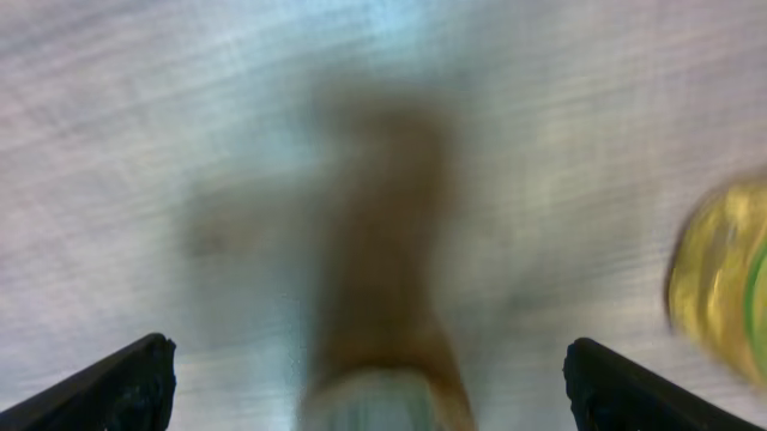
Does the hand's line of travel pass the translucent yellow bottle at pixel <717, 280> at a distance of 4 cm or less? no
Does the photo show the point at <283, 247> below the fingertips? No.
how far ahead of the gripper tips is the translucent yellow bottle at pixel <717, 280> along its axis Still 3.3 cm.
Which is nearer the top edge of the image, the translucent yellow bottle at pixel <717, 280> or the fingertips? The translucent yellow bottle at pixel <717, 280> is closer to the top edge than the fingertips.
